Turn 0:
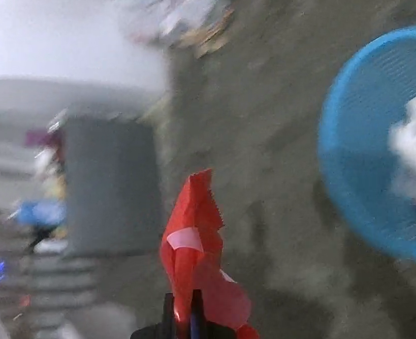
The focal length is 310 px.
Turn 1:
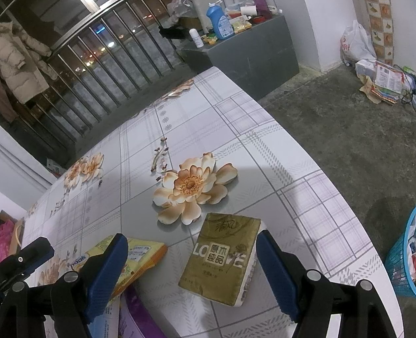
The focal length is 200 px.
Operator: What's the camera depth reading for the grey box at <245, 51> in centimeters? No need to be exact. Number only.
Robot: 87
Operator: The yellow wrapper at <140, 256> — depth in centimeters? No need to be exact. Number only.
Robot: 19
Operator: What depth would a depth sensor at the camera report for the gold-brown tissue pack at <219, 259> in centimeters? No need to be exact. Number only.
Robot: 15
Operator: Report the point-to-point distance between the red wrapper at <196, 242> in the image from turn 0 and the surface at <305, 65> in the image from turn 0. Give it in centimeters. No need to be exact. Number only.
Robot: 68
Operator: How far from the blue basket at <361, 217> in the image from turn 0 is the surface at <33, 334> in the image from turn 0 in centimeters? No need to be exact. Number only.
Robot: 256
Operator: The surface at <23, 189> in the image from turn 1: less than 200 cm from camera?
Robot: Yes.
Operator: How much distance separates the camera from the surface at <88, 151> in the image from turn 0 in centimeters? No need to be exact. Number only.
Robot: 115
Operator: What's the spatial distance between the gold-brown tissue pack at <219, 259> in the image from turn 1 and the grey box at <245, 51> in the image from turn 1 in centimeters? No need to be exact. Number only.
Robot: 99
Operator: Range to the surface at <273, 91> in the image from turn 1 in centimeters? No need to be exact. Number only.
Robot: 109
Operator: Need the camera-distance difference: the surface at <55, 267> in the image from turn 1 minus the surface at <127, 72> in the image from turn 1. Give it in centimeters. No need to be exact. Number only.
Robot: -170
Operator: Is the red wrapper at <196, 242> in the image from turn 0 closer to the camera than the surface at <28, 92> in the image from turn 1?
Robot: Yes.
